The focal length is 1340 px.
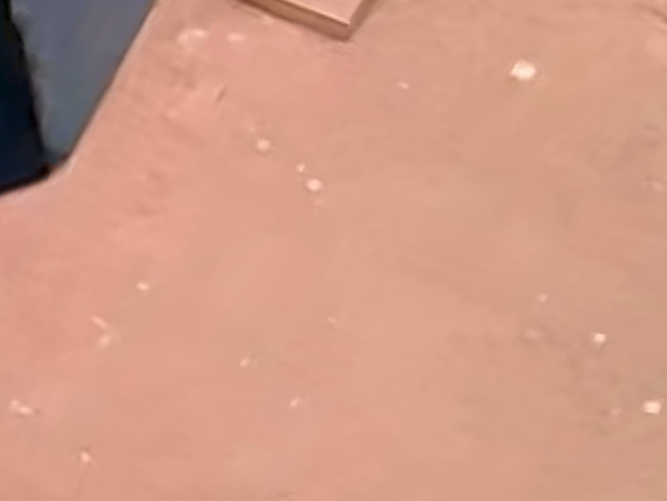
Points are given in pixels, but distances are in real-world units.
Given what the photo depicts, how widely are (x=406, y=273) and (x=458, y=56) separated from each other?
0.718 feet

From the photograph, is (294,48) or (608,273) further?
(294,48)

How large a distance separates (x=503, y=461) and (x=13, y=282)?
40.4cm

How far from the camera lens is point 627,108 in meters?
1.093

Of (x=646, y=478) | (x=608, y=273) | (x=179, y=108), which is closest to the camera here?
(x=646, y=478)

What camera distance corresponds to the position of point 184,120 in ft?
3.697

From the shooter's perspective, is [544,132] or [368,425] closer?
[368,425]

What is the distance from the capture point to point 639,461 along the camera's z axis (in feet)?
2.994

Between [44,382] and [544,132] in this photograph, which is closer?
[44,382]

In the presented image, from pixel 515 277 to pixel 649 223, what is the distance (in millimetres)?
113

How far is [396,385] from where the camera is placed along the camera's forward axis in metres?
0.964

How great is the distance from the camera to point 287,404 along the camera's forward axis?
0.970m

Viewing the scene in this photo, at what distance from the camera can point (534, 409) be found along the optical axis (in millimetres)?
933

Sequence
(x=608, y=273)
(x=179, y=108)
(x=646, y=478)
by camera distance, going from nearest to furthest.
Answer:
(x=646, y=478) → (x=608, y=273) → (x=179, y=108)

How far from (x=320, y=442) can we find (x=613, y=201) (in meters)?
0.305

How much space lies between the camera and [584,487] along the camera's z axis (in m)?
0.903

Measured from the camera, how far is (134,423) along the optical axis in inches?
38.27

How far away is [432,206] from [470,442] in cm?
22.8

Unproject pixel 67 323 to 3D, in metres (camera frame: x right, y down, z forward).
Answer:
(-0.203, 0.055, 1.025)

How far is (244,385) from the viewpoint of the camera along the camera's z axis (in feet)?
3.237

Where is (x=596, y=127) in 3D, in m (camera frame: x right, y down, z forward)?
(0.213, -0.099, 1.089)

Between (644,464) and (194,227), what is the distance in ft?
1.293

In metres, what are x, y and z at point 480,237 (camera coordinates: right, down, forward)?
(0.115, -0.010, 1.052)
